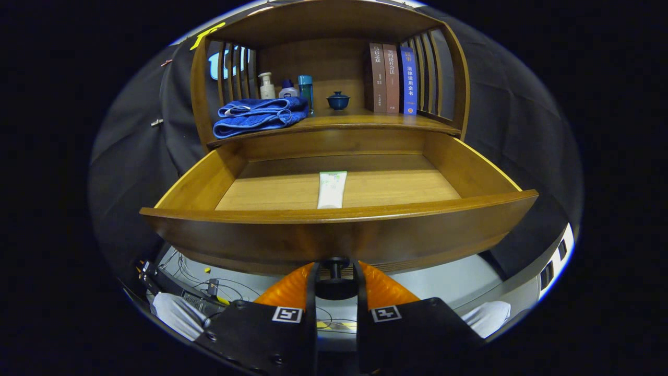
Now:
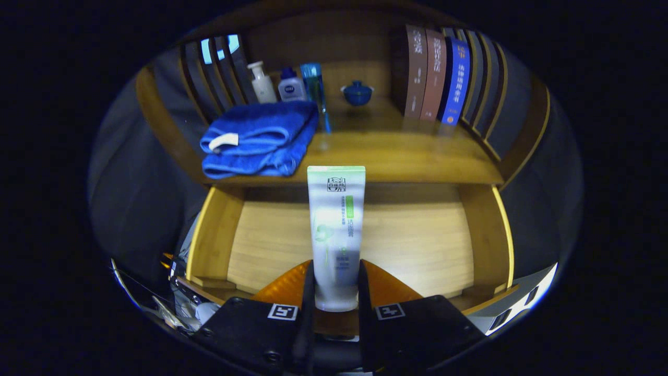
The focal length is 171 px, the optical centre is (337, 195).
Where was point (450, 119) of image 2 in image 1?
[410, 110]
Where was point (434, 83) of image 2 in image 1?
[392, 82]
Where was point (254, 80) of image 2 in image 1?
[262, 86]
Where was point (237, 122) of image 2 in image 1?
[249, 104]
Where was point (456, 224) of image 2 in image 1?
[437, 182]
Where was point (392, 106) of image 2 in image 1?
[365, 109]
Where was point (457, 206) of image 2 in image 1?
[433, 171]
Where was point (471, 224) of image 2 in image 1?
[452, 179]
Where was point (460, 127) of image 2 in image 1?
[420, 115]
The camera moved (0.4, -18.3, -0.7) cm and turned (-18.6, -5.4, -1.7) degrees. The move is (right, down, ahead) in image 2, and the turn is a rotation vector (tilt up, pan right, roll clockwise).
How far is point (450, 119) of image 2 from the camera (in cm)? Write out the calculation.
Same point in image 1: (410, 110)
Lens distortion: too large to triangulate
Depth ≈ 26.1 cm
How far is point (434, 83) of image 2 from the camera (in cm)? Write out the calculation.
Same point in image 1: (392, 82)
Lens distortion: too large to triangulate
Depth ≈ 19.9 cm
